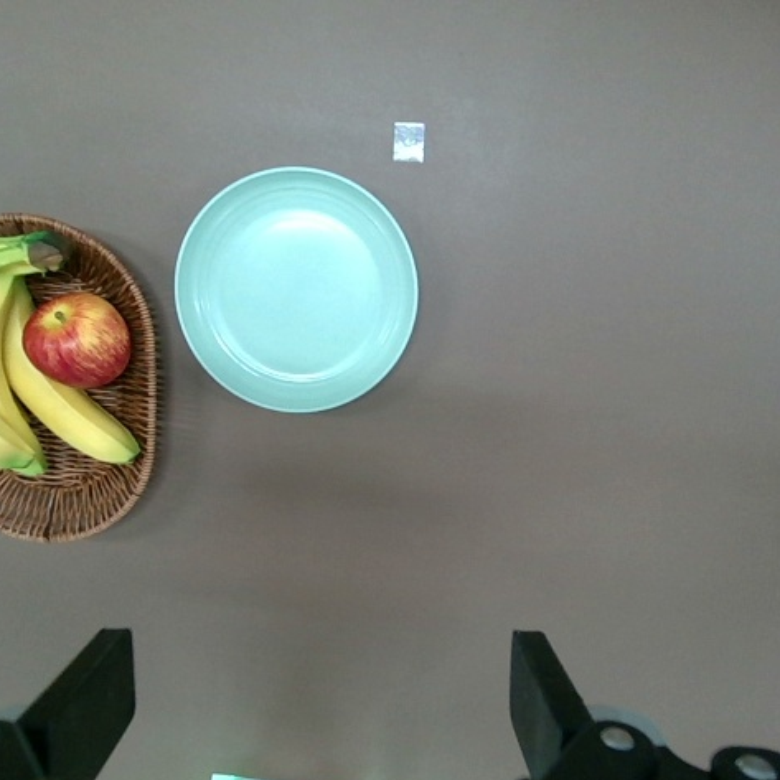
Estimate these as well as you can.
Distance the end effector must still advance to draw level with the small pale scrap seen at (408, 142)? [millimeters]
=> 371 mm
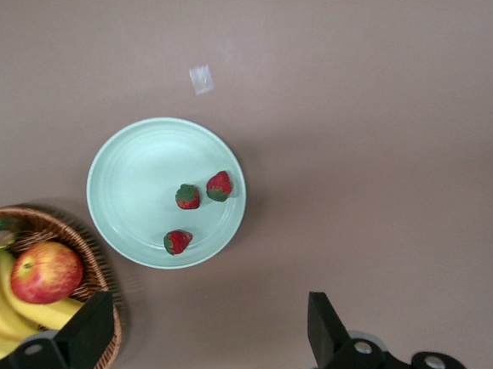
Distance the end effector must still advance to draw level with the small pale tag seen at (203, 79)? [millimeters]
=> 259 mm
